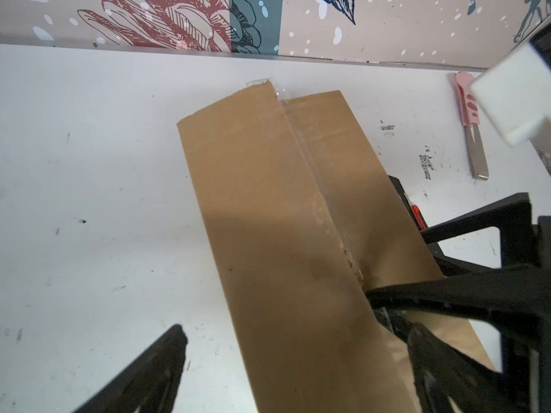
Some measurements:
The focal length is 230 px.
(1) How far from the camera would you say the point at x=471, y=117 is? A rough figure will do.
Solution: 41 centimeters.
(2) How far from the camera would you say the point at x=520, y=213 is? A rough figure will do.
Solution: 12 centimeters.
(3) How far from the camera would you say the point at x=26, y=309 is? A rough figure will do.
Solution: 25 centimeters.
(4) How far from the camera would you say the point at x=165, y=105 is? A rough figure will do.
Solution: 36 centimeters.
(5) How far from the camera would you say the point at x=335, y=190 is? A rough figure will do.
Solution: 15 centimeters.
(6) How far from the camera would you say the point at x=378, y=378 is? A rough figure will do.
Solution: 11 centimeters.
